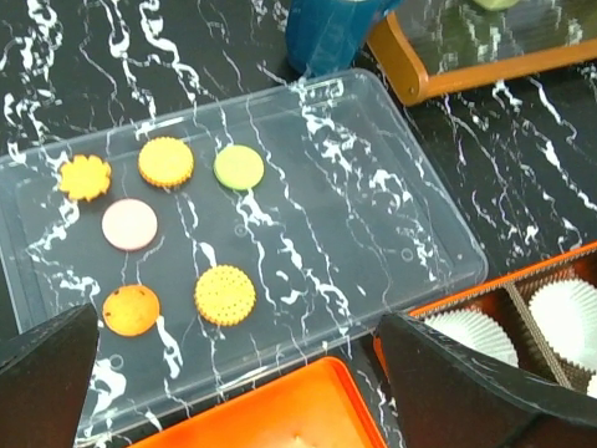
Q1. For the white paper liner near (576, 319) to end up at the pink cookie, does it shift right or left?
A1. Left

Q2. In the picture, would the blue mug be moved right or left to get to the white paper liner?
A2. Right

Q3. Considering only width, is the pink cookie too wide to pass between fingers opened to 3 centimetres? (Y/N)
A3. Y

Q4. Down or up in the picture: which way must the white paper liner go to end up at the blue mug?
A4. Up

